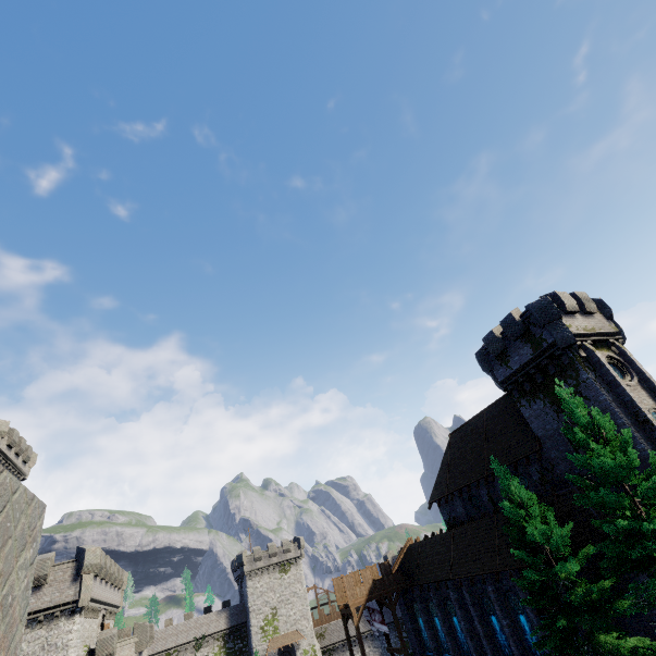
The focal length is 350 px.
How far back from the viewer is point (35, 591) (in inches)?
1078

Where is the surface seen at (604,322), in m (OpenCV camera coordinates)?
(20.47, -0.39, 25.54)

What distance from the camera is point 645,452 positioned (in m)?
19.5

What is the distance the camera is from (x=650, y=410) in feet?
69.7

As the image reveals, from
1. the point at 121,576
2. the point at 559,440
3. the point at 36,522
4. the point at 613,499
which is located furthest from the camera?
the point at 121,576

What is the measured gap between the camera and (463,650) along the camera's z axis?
28.6 m

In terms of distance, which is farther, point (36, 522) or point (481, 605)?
point (481, 605)

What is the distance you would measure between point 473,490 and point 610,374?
611 inches

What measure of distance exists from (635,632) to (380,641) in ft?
181

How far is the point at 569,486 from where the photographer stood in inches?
920

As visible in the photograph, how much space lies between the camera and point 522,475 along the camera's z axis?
87.7 feet

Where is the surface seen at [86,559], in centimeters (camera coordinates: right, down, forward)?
(-1976, 1902, 2895)

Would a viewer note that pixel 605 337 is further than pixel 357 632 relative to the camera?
No

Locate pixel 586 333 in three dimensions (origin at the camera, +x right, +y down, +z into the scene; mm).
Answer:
(17834, 387, 23757)

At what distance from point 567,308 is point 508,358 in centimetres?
532

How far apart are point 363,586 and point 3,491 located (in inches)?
1543

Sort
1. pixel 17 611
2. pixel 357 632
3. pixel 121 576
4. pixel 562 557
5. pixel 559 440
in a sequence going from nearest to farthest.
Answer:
pixel 17 611 → pixel 562 557 → pixel 559 440 → pixel 357 632 → pixel 121 576

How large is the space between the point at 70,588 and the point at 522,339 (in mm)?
40154

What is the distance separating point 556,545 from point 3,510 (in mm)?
23099

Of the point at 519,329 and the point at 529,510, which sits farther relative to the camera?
the point at 519,329

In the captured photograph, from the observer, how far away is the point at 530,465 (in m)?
25.4

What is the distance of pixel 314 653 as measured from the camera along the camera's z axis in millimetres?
54898

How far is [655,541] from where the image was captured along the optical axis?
1420cm
